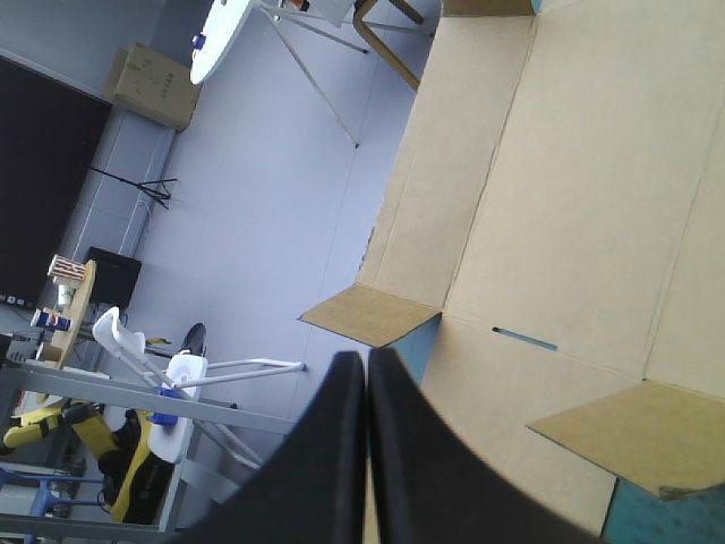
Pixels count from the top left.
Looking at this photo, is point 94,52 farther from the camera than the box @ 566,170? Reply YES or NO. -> YES
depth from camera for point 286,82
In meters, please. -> Close to 3.860 m.
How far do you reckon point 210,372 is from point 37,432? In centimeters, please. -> Just about 93.1 cm.
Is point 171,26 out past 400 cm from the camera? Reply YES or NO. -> YES
